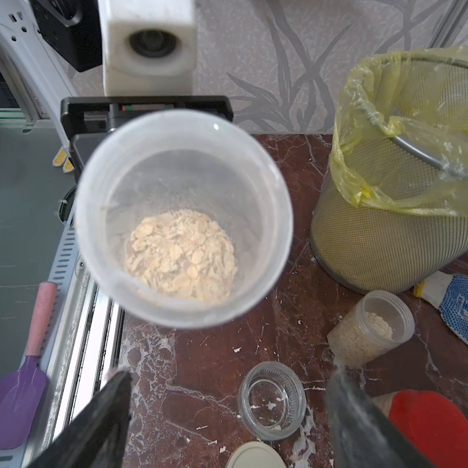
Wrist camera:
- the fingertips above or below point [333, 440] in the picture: above
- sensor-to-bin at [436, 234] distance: 34 centimetres
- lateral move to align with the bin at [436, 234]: right by 26 centimetres
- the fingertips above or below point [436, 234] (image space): below
